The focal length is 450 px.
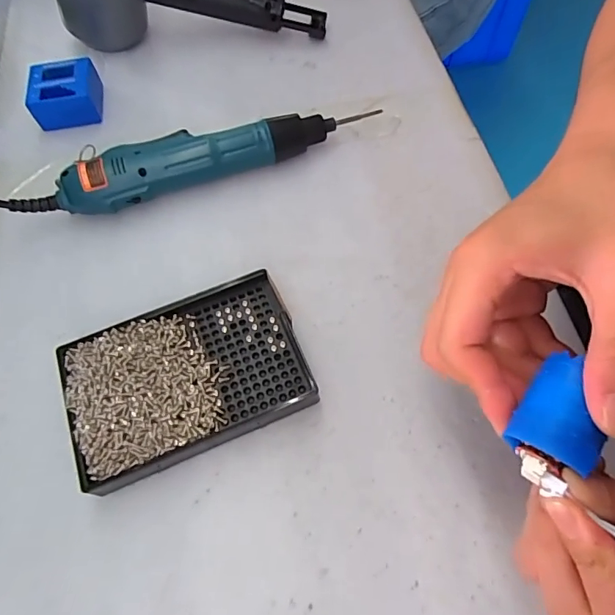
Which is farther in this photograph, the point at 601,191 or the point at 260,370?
the point at 260,370

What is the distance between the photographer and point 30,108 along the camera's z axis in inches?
14.02

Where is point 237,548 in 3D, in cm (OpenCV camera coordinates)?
(-3.8, 12.9, 24.5)

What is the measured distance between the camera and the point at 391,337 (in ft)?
0.96

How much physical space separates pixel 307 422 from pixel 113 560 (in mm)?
128

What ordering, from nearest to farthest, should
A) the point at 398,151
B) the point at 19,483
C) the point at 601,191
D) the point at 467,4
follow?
the point at 601,191
the point at 19,483
the point at 398,151
the point at 467,4

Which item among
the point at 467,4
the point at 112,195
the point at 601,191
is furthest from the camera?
the point at 467,4

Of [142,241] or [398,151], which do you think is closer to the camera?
[142,241]

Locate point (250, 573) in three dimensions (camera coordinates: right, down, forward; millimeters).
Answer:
(-30, 139, 240)

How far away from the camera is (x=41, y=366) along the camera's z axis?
0.29 metres

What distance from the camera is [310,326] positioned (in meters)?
0.30

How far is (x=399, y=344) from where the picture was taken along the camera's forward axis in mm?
291

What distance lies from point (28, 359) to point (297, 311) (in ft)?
0.59

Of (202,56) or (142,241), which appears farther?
(202,56)

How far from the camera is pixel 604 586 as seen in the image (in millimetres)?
160

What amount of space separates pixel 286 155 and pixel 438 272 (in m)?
0.15

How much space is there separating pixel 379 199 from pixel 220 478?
22.8 cm

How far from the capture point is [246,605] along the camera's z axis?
23.4 cm

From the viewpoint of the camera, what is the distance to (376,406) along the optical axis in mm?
276

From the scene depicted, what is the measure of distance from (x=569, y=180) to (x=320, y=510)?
0.673 ft

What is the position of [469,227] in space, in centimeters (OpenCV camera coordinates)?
(11.8, -5.9, 33.0)

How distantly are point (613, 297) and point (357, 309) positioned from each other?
156mm

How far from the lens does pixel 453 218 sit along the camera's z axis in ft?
1.10
